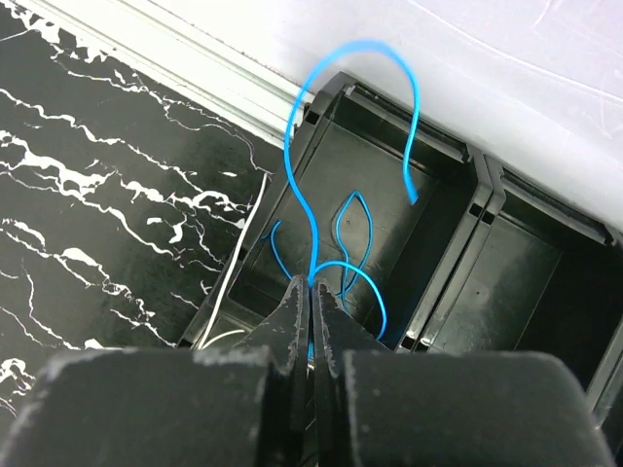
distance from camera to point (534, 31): 5.9 in.
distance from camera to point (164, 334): 11.8 in.
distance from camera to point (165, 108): 11.5 in.
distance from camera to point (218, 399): 1.3 in.
